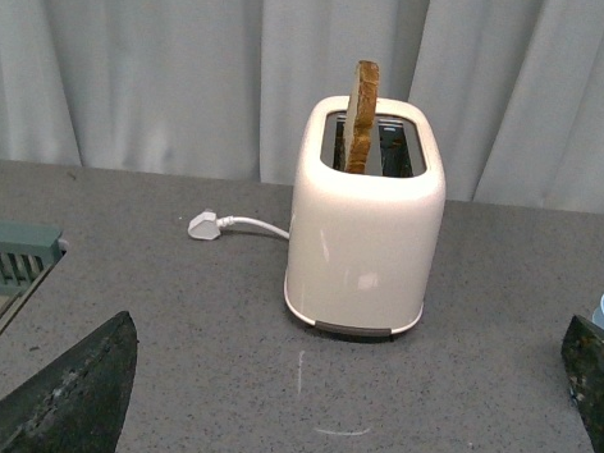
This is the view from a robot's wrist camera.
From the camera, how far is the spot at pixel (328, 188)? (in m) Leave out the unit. 0.416
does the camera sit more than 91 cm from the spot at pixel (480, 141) No.
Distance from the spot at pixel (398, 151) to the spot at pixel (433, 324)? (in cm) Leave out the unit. 18.5
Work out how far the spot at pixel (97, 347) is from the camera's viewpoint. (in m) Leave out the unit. 0.084
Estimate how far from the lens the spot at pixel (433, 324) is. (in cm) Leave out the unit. 51.9
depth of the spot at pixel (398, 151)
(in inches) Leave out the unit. 21.6
